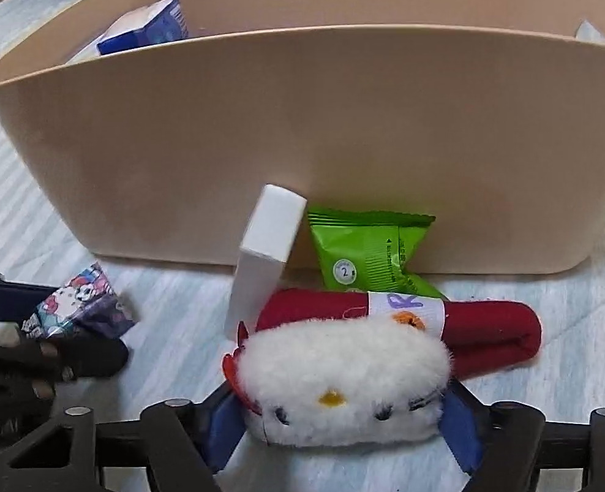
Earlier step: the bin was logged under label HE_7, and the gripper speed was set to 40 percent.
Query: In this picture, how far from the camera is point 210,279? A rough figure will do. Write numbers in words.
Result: Twenty-one centimetres.
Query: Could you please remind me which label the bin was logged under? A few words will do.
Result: Label HE_7
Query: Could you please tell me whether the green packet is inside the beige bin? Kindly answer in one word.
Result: No
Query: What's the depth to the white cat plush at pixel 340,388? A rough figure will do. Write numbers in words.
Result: Twelve centimetres.
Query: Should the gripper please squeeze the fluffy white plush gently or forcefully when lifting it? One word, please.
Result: Gently
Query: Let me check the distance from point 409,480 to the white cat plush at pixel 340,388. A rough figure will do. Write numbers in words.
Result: Five centimetres.
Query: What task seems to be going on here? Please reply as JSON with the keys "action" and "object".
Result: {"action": "grasping", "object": "white plush"}
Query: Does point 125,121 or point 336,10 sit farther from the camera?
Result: Point 336,10.
